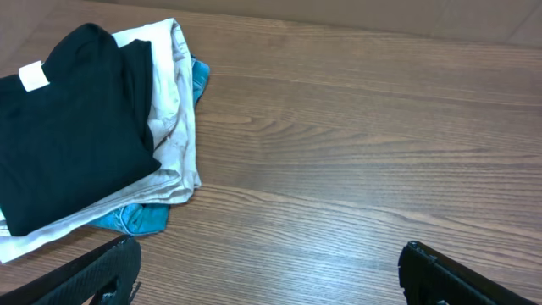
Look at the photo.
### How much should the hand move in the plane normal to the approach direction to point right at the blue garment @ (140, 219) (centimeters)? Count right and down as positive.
-16.0, 14.6

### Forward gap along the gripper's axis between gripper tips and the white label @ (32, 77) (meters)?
0.269

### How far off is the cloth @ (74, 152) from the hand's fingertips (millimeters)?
268

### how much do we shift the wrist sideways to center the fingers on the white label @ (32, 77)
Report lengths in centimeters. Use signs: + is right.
-29.4

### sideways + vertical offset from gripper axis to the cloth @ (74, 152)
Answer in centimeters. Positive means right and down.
-19.8, 4.8

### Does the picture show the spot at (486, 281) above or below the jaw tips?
below

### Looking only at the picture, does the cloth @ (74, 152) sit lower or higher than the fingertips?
higher

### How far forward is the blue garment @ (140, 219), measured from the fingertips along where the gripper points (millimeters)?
192

